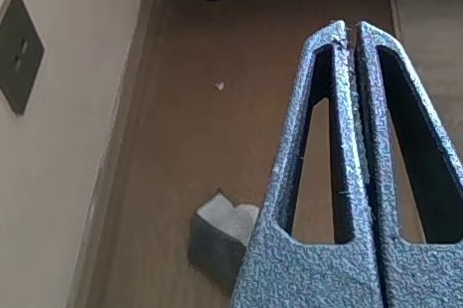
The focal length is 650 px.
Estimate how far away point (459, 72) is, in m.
1.012
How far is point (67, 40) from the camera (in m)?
0.712
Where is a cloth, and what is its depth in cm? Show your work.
Position in the image: (221, 231)
Opposite edges: (204, 274), (231, 201)
Size in pixels = sqrt((231 - 204)**2 + (274 - 201)**2) = 78 px
Physical size ~ 10.0 cm
Distance from the camera = focal length * physical size / size in pixels = 650 * 10.0 / 78 = 83.3 cm
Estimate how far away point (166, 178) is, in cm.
90.8
